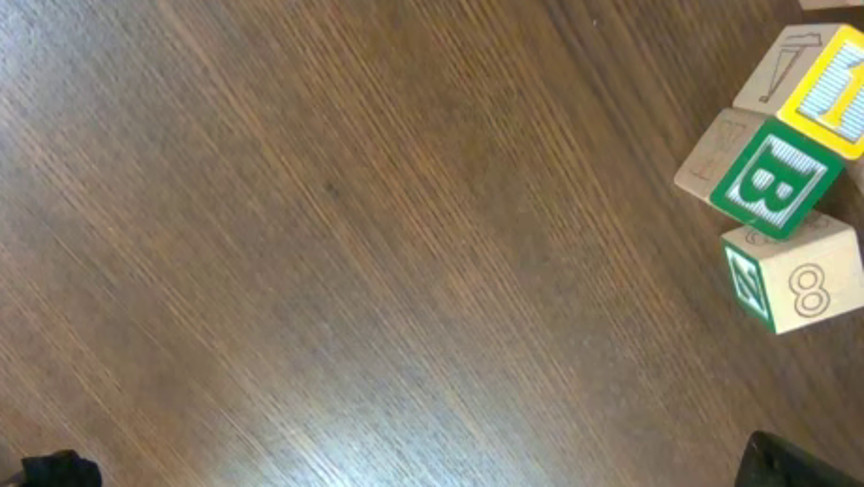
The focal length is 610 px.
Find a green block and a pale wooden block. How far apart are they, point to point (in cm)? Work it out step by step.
Green block: at (784, 172), depth ≈ 18.7 cm
Pale wooden block: at (797, 275), depth ≈ 19.7 cm
Gap in the image plane ≈ 3.4 cm
Depth gap = 19.7 - 18.7 = 1.0 cm
Total distance = √(gap in the image plane² + depth gap²) = √(3.4² + 1.0²) = 3.5 cm
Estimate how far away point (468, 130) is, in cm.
21.8
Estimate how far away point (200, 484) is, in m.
0.281
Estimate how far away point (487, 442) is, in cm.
26.3
